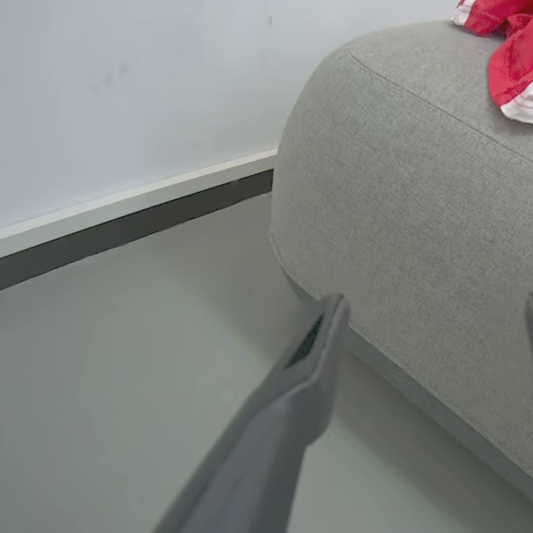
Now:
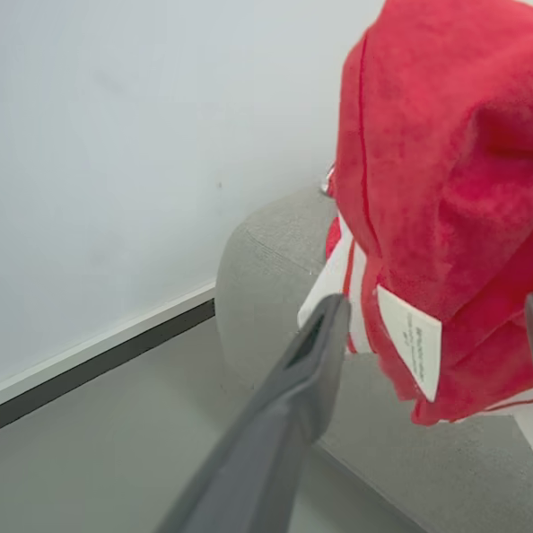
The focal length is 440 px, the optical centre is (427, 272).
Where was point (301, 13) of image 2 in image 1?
out of view
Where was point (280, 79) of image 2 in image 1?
out of view
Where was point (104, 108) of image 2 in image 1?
out of view
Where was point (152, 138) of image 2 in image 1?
out of view
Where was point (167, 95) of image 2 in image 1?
out of view
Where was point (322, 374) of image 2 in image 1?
on the gripper
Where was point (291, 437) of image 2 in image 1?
on the gripper
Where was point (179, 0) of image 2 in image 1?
out of view
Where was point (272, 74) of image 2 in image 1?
out of view
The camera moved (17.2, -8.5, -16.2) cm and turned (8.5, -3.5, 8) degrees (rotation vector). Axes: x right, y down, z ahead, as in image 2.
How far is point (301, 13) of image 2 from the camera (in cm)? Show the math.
Same point in image 1: out of view, so can't triangulate
Depth ≈ 73.8 cm
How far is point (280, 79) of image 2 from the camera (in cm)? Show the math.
Same point in image 1: out of view, so can't triangulate
Depth ≈ 75.9 cm
